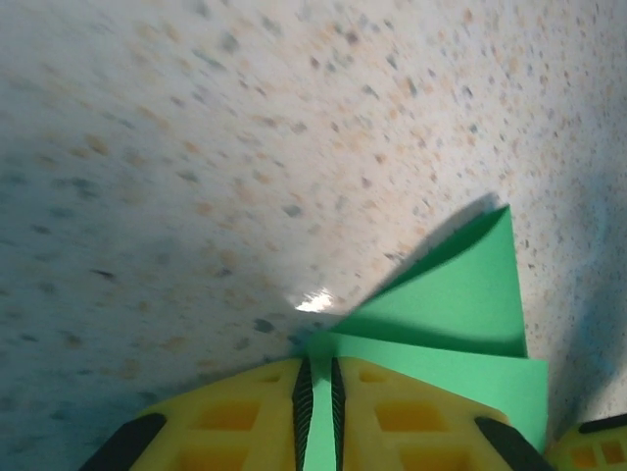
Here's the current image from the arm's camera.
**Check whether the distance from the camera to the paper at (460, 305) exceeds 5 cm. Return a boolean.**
True

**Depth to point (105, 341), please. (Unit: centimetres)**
Approx. 6.9 cm

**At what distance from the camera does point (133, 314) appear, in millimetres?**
Approx. 71 mm

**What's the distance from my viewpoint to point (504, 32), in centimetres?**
Approx. 11.2 cm

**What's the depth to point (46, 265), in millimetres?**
Approx. 62 mm

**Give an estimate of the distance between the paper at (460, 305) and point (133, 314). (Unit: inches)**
Approx. 3.6 in

